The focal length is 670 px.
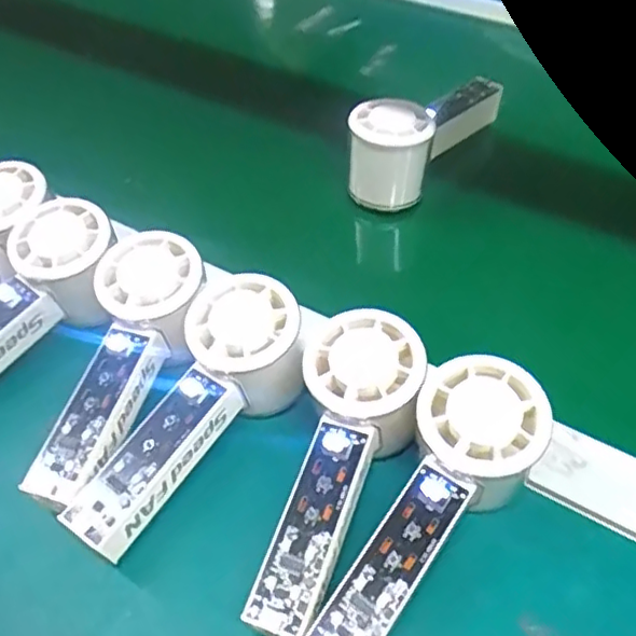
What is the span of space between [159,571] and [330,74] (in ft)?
3.199

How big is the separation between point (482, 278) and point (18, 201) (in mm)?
379

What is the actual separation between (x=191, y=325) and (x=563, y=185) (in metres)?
0.407

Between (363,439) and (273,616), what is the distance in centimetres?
8.6

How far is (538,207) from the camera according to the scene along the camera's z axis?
0.594m

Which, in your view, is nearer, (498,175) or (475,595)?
(475,595)

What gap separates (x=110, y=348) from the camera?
0.345 metres

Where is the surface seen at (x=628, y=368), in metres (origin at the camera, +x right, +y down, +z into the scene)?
(0.294, 0.047, 0.631)

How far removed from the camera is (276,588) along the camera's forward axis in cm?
27.5

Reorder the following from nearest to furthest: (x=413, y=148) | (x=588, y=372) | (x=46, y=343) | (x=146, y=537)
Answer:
(x=146, y=537)
(x=46, y=343)
(x=413, y=148)
(x=588, y=372)

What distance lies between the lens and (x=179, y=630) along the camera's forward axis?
0.967 feet

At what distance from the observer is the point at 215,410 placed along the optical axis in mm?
326

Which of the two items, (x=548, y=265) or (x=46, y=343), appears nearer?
(x=46, y=343)

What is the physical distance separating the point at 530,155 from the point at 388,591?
1.425 ft

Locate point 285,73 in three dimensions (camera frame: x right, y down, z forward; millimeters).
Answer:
(-53, -396, 1084)

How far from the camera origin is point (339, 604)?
0.883ft

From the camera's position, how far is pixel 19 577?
1.023ft

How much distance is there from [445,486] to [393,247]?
0.269 metres

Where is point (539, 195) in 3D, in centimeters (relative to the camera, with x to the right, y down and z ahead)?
(19.6, -10.8, 59.2)

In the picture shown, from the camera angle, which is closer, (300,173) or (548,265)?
(548,265)

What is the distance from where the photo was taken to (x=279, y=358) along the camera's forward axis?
32.6cm

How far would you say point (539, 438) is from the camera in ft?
0.944

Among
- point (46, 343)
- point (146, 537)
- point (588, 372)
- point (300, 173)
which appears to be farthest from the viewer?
point (300, 173)
